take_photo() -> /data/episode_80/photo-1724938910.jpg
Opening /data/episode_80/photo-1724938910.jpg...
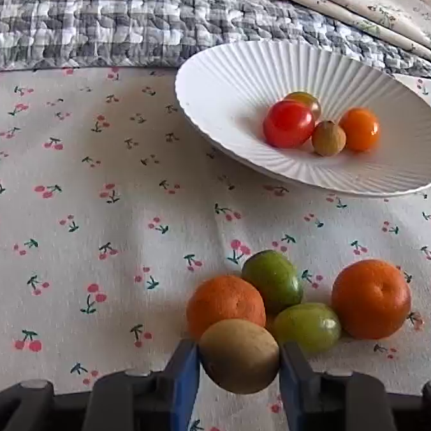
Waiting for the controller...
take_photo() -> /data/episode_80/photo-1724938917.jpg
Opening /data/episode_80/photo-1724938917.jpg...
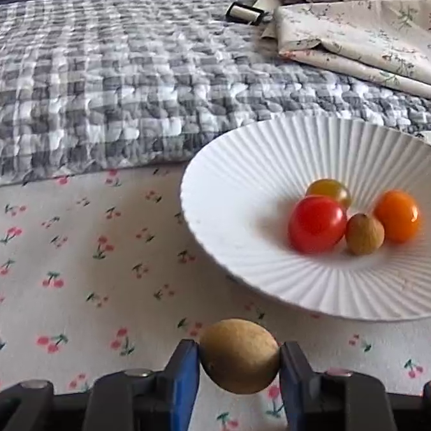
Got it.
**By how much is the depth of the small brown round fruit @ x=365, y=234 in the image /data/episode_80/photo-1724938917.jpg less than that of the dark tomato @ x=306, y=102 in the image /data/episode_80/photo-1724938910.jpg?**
2.7in.

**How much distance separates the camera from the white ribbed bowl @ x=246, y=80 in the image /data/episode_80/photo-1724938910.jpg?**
15.1in.

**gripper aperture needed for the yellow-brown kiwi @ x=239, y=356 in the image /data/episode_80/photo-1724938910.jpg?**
1.0in.

